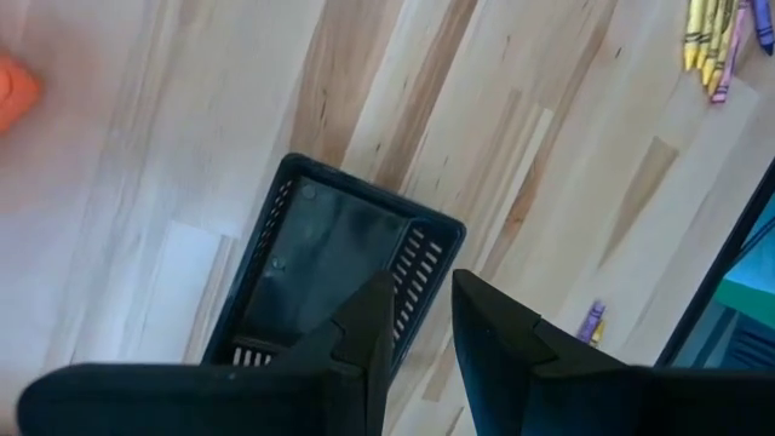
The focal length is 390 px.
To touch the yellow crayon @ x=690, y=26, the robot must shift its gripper 21.3 cm right, 9.3 cm up and 22.6 cm forward.
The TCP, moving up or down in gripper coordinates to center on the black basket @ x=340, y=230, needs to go 4.2 cm down.
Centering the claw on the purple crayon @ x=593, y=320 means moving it 17.0 cm right and 14.5 cm down.
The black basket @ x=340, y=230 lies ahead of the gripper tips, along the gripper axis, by 15.3 cm.
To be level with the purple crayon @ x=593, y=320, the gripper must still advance 19.9 cm.
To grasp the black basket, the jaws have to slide left.
